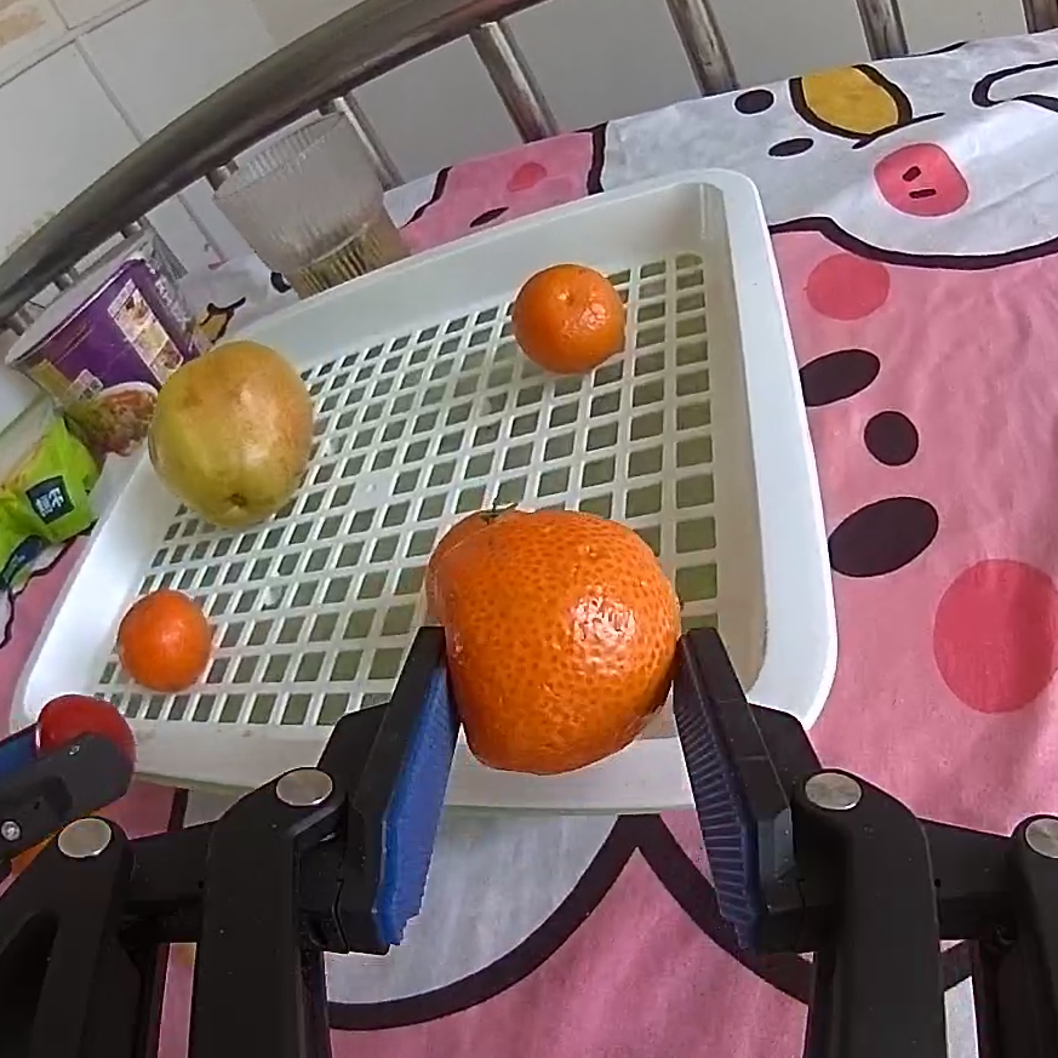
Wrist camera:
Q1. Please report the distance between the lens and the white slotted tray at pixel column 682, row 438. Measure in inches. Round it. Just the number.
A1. 9

